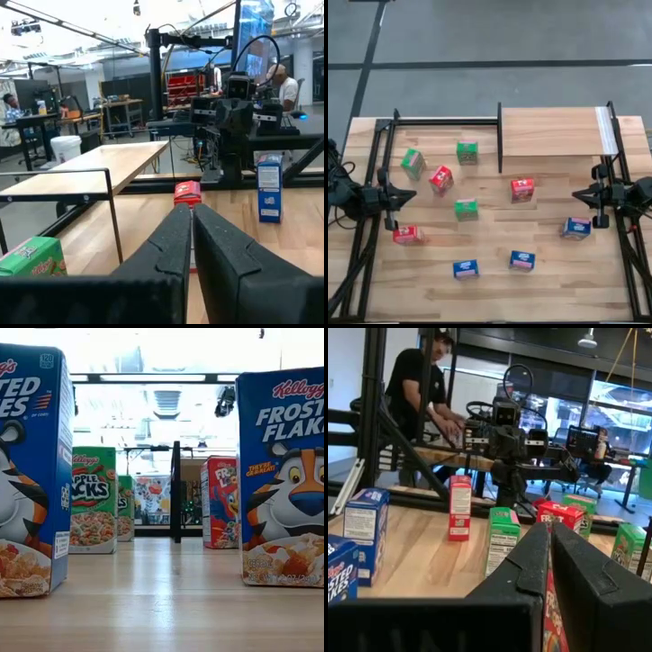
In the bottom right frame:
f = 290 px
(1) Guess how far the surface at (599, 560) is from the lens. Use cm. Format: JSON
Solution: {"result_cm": 7.2}
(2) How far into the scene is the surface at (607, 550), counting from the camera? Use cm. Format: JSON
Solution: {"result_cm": 66.0}
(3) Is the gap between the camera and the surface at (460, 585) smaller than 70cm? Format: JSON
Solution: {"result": true}
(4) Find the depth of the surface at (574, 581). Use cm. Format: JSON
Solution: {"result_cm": 7.2}
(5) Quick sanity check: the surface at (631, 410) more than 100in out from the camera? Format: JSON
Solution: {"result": true}
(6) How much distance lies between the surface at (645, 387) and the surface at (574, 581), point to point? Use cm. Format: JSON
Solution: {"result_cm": 497.8}
